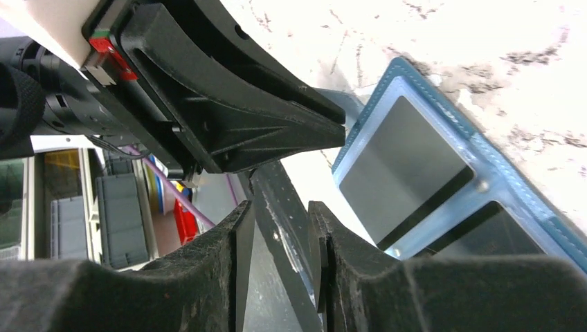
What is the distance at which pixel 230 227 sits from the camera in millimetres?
102

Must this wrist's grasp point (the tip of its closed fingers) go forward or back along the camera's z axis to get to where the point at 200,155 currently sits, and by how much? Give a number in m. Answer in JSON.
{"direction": "forward", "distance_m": 0.019}

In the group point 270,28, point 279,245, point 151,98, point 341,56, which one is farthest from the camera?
point 279,245

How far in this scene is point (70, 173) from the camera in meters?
2.197

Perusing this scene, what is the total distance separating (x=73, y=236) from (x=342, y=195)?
2.192m

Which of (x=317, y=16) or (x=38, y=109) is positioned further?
(x=317, y=16)

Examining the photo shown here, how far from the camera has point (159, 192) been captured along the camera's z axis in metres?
2.148

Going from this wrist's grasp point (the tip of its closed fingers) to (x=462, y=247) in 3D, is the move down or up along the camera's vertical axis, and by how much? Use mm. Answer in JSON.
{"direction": "down", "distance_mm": 19}

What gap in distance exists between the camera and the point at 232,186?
1.589 feet

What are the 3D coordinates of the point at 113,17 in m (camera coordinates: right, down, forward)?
(-0.066, -0.054, 0.107)

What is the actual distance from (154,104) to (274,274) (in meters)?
0.308

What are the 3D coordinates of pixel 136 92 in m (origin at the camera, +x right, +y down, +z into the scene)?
(-0.069, -0.033, 0.129)

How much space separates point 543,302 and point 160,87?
13.3cm

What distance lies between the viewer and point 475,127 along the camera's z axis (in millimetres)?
134

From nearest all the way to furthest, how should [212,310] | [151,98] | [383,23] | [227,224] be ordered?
1. [212,310]
2. [227,224]
3. [151,98]
4. [383,23]

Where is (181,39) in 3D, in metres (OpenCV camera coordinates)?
(-0.046, -0.051, 0.119)

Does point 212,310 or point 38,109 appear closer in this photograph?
point 212,310

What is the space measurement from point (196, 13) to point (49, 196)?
252.4 centimetres

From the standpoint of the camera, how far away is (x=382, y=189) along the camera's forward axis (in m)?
0.180

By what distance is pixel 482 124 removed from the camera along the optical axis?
13.2cm

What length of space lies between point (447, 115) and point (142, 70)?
134 mm

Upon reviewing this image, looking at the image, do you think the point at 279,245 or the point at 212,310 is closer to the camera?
the point at 212,310

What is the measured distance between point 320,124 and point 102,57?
10.4cm

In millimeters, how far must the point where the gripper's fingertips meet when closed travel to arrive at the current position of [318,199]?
119

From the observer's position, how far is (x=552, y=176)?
113 mm

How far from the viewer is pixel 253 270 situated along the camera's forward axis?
472 millimetres

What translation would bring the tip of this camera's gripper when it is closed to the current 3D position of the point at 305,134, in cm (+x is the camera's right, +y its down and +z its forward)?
(1.2, -3.7, 2.3)
